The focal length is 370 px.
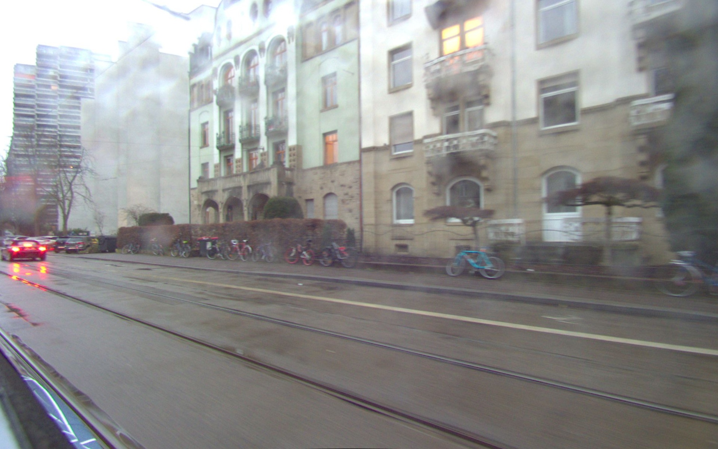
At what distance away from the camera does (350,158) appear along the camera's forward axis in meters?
21.7

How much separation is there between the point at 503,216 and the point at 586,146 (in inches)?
155

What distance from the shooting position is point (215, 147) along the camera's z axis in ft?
99.1

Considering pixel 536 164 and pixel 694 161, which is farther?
pixel 536 164

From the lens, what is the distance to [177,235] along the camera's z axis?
74.3ft

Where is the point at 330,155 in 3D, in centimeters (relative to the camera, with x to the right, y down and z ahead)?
(-150, -437, 2471)

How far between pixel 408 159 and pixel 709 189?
12541 mm

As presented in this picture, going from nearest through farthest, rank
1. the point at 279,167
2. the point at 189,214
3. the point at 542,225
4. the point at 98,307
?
the point at 98,307 < the point at 542,225 < the point at 279,167 < the point at 189,214

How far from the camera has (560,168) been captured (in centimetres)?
1504

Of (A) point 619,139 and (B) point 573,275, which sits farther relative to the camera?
(A) point 619,139

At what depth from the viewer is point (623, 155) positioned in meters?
13.2

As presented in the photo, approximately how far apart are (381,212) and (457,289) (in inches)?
445

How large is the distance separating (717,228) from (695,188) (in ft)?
3.07

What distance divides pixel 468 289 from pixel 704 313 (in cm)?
417

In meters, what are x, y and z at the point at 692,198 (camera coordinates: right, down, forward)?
(7.46, -0.53, 8.20)

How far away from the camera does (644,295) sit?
26.5 feet

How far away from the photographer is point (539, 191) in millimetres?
15320

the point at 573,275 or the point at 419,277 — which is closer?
the point at 573,275

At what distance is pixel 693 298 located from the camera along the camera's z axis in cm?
768

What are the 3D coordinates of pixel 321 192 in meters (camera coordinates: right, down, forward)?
(-2.00, -1.82, 23.12)

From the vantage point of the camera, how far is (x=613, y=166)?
1369cm

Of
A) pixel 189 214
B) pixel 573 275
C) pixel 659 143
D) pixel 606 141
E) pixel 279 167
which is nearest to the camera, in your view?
pixel 573 275

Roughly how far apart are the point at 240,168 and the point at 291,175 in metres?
6.20
